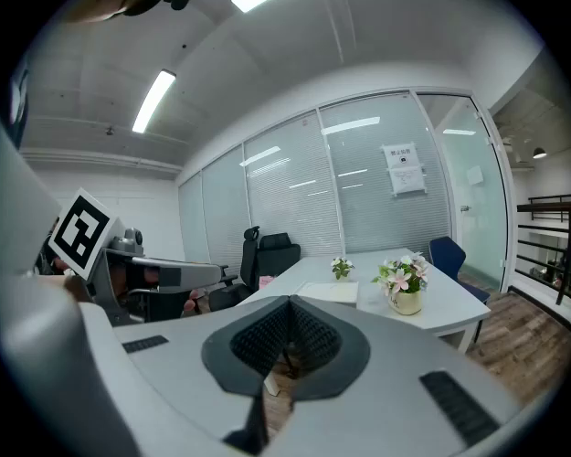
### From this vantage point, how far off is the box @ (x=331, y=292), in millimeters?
483 mm

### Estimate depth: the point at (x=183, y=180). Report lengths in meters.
2.616 m

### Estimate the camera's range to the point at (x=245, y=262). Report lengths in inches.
60.2 in

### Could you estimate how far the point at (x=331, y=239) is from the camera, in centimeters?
130.8 cm

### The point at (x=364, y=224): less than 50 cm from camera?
no

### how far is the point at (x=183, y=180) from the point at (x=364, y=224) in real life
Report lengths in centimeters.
351.1 cm

